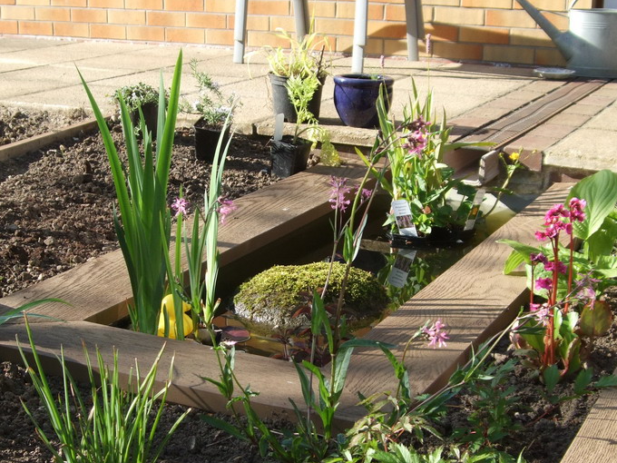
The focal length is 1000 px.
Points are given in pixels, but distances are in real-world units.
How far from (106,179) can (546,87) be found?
2.44 meters

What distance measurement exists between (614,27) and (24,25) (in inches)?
157

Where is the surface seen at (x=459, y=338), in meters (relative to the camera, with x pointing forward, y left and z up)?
(2.07, -0.31, -0.22)

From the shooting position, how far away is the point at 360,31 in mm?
4700

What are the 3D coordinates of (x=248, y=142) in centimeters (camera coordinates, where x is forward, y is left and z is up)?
(382, 23, 34)

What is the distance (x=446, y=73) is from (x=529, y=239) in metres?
2.76

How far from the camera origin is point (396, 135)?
3.14 metres

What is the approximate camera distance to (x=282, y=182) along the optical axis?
3339mm

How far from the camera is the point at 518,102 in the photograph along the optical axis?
14.6 ft

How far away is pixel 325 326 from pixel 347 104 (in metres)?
1.86

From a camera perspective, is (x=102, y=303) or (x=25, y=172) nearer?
(x=102, y=303)

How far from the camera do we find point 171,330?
7.28 feet

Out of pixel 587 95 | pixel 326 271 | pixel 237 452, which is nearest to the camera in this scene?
pixel 237 452

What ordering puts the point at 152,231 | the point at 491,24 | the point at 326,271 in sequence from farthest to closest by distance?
1. the point at 491,24
2. the point at 326,271
3. the point at 152,231

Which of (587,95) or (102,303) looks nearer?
(102,303)

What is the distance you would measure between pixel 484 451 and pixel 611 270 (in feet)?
2.31

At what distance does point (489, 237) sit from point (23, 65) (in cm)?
350

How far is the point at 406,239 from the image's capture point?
313cm

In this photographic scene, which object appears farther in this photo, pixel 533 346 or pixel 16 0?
pixel 16 0

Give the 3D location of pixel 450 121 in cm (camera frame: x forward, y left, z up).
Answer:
(395, -55, 43)

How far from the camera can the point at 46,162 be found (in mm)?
3499

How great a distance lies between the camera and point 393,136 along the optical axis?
9.42ft

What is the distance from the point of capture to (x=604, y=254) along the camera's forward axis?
2229 millimetres
